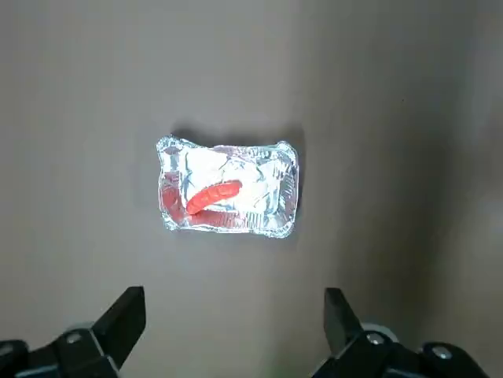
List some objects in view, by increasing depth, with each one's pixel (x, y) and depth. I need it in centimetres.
- red chili pepper: [212, 194], 51.9 cm
- aluminum foil tray: [266, 204], 52.7 cm

